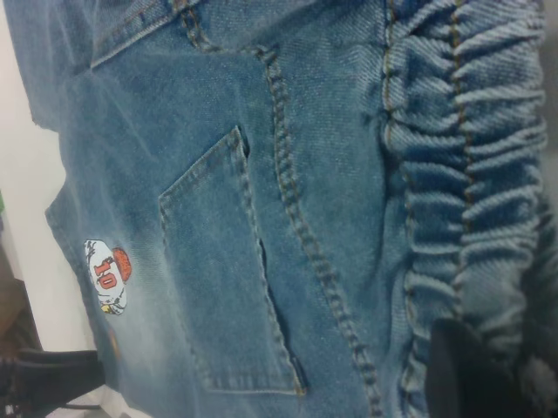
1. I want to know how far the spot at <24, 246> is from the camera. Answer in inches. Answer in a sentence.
The spot at <24, 246> sits about 30.9 inches away.
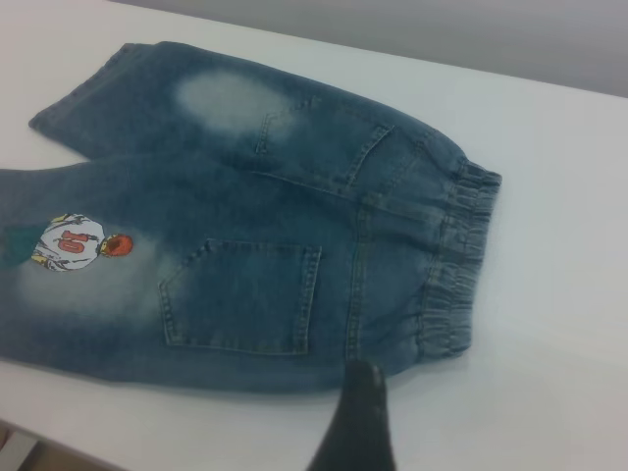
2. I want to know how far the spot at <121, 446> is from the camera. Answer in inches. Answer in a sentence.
The spot at <121, 446> sits about 17.3 inches away.
